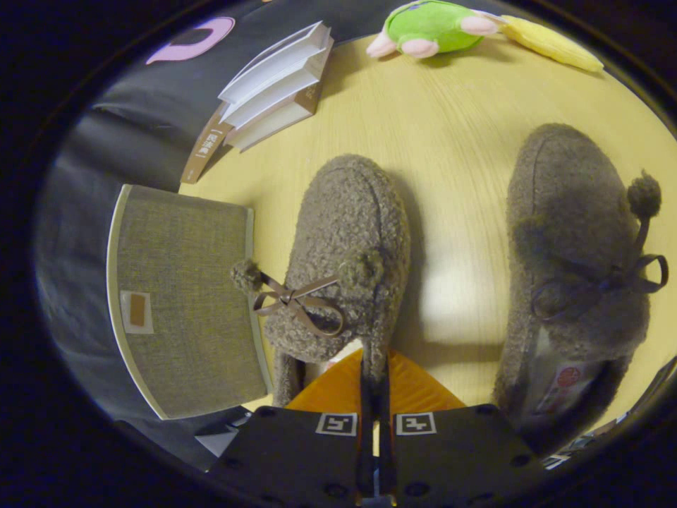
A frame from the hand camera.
Point to a grey fabric storage box, then give the depth in cm.
(187, 303), 19.3 cm
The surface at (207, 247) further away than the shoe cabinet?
not in this picture
Which would the camera see as farther away: the surface at (472, 213) or the surface at (375, 372)?
surface at (472, 213)
Compute the depth of the surface at (402, 372) in camera coordinates. In cm, please. Number only.
10.3
Locate a pale wooden table and estimate the distance from the camera (cm).
(448, 141), 15.6 cm
